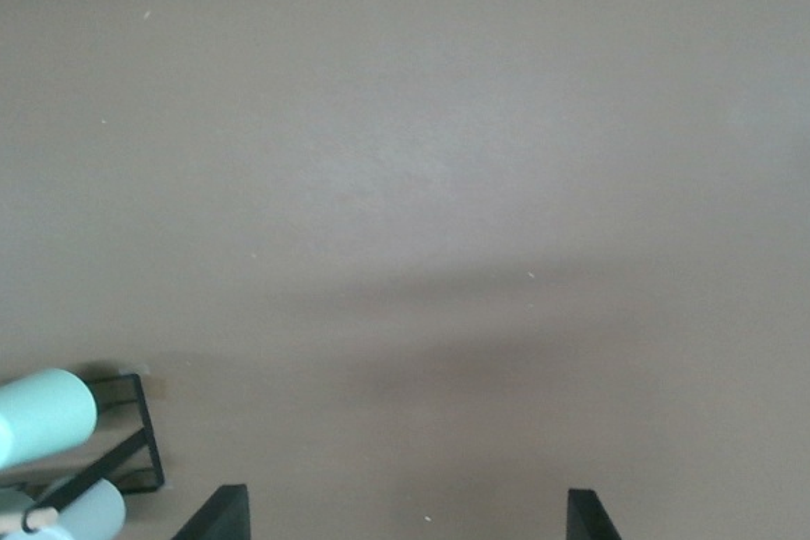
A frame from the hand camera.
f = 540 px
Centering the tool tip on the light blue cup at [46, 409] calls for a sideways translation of 325 mm left.
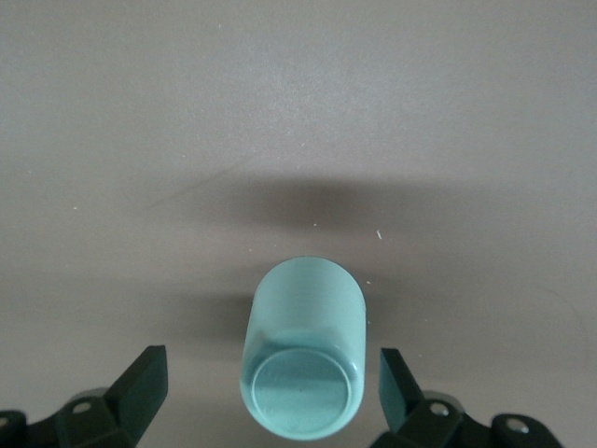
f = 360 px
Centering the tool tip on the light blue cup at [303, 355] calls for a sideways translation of 12 mm right.
